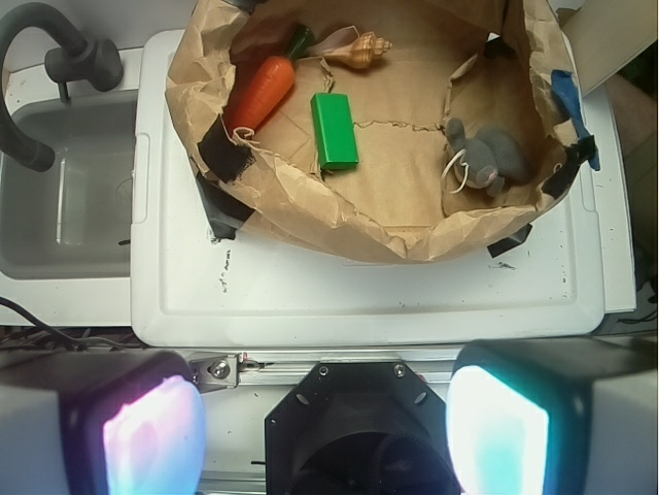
* **can see the gray animal:** Yes.
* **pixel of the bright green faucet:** Bright green faucet not visible.
* **distance camera to the spot at pixel (54, 183):** 331 millimetres.
* **white tray (x, y):** (359, 298)
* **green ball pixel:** No green ball in this image.
